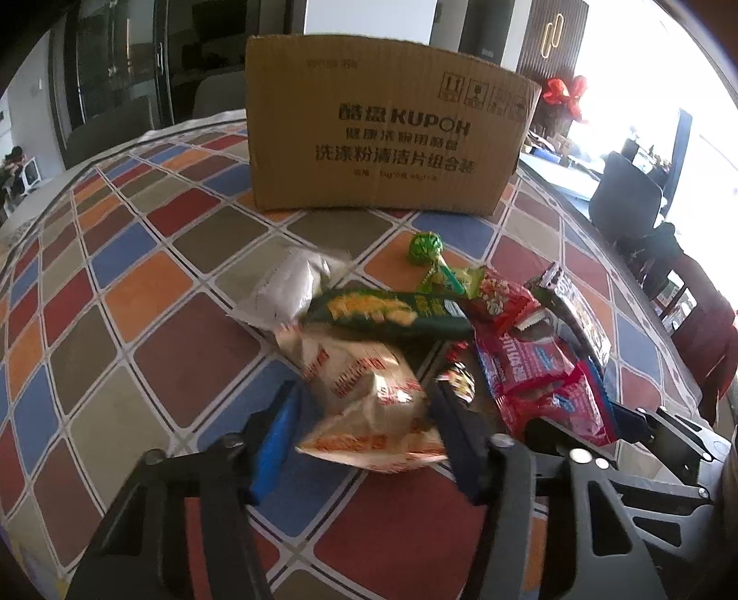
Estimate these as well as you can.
How far does the camera sit from point (591, 303)?
A. 0.21 m
B. 0.13 m
Answer:
A
Point (269, 181) closer than point (514, 383)?
A. No
B. Yes
Answer:
A
In this picture, how far from the camera is point (492, 358)?
A. 0.23 m
B. 0.10 m
C. 0.15 m
D. 0.06 m
Answer:
C
Now find how far point (352, 200) is from point (185, 165).
A. 0.14 m
B. 0.27 m
Answer:
B
Taking depth into account, what's the distance between point (514, 383) and point (336, 210)?
A. 0.37 m
B. 0.20 m
Answer:
B
